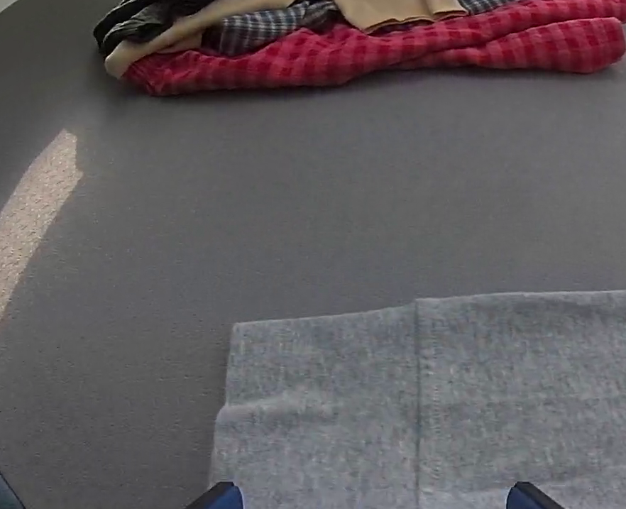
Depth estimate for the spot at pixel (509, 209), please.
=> ~23.8 cm
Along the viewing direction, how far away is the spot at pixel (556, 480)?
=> ~15.7 cm
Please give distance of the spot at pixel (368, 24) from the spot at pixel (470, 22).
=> ~7.0 cm
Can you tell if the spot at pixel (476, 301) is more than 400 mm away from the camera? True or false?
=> False
